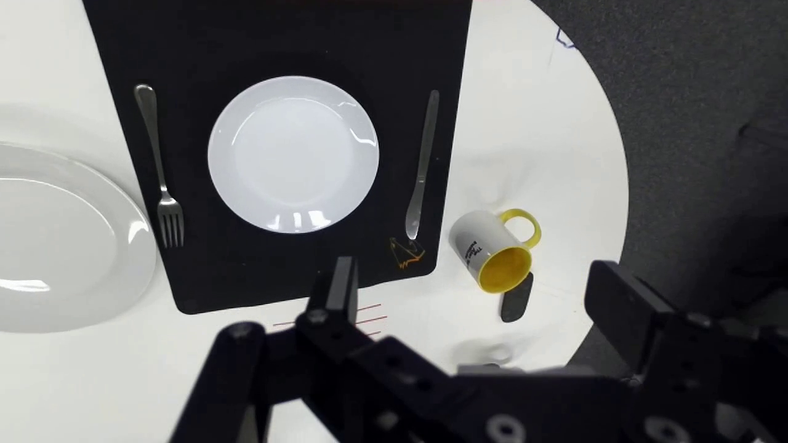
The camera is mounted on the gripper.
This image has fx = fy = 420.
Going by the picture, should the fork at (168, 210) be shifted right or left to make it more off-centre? left
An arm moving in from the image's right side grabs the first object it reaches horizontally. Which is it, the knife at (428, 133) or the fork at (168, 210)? the knife
